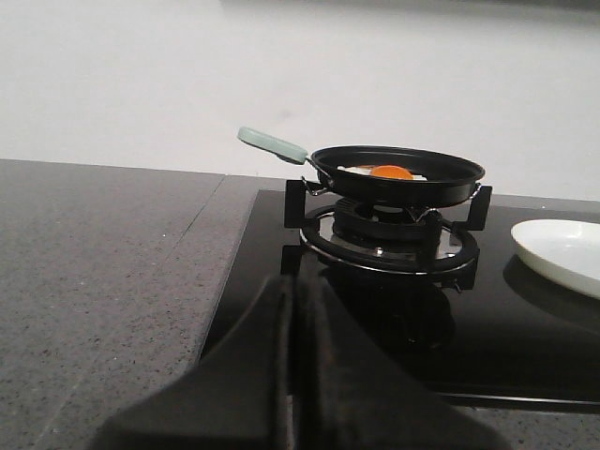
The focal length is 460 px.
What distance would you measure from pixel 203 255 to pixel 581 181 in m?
0.64

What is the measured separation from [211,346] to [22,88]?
24.03 inches

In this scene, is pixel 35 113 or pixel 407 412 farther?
pixel 35 113

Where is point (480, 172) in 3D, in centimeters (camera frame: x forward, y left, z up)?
(42.4, -16.5, 2.9)

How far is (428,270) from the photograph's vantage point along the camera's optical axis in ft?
1.30

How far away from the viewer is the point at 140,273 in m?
0.38

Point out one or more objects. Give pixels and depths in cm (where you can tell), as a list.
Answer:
- pale green handle (273,144): 39.8 cm
- fried egg (386,172)

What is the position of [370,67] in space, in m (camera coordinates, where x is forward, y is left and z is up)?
(0.692, -0.105, 0.204)

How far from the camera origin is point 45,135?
0.72m

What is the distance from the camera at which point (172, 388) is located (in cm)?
6.5

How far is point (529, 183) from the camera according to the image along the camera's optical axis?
29.60 inches

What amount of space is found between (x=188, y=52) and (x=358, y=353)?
67.6cm

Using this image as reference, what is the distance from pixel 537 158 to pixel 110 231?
639mm

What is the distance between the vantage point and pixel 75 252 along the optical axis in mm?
413

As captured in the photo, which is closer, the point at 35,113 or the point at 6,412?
the point at 6,412

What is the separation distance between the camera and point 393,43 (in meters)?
0.68

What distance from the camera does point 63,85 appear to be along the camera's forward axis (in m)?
0.70
